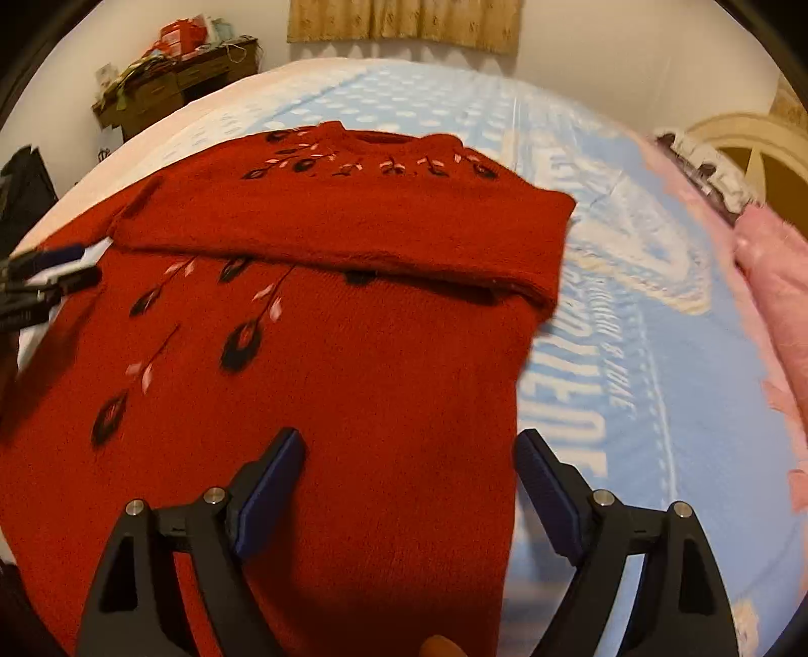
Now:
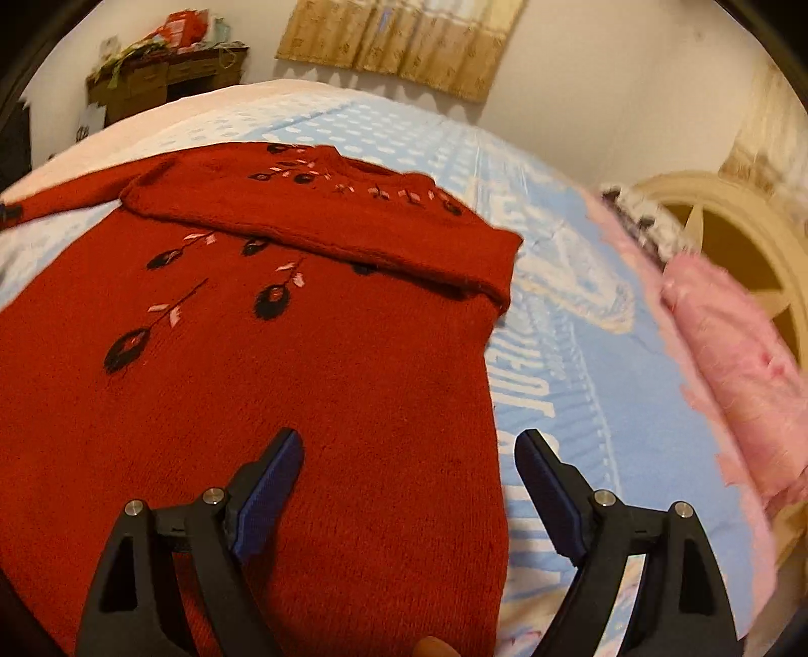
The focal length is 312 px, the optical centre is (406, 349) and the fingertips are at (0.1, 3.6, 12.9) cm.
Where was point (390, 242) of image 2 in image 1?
[399, 236]
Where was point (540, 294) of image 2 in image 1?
[601, 273]
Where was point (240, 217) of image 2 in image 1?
[226, 232]
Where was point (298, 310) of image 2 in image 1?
[270, 356]
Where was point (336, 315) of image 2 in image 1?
[315, 359]
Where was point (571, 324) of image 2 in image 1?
[640, 312]
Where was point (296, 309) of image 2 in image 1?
[267, 355]
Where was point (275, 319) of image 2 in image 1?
[243, 371]
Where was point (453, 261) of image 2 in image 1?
[479, 252]
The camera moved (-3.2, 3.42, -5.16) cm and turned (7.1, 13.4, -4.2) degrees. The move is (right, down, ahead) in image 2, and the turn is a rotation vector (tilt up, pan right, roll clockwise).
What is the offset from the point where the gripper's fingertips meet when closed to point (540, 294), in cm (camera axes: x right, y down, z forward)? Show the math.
In image 1: (601, 273)
Lens distortion: too large to triangulate
Depth by eye ~ 30.6 cm
Right of the camera ~ 14.2 cm
Down from the camera ~ -5.8 cm
Offset = (right, down, depth) - fingertips = (14.2, -5.8, 30.6) - (0.1, 3.6, 12.9) = (14.1, -9.4, 17.7) cm
Would the fingertips close on that exact spot? no
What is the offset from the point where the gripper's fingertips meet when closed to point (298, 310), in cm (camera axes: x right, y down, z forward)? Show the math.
In image 1: (270, 356)
Lens distortion: small
With the camera's turn undone = (270, 356) rotated by (-7.1, -13.4, 4.2) degrees = (168, 384)
Shift in x = 168 - 298 = -130 px
Pixels from centre = 168 - 406 = -238 px
Depth = (focal length * move right - pixels from centre * move ahead) / shift = (312 * (-3.2) - (-238) * (-5.16)) / (-130) = (-998.4 - 1228.08) / (-130) = -2226.48 / (-130) = 17.1 cm
Right of the camera ~ -6.3 cm
Down from the camera ~ -2.2 cm
Offset = (right, down, depth) - fingertips = (-6.3, -2.2, 17.1) - (0.1, 3.6, 12.9) = (-6.4, -5.8, 4.2) cm
Would the fingertips close on that exact spot? no
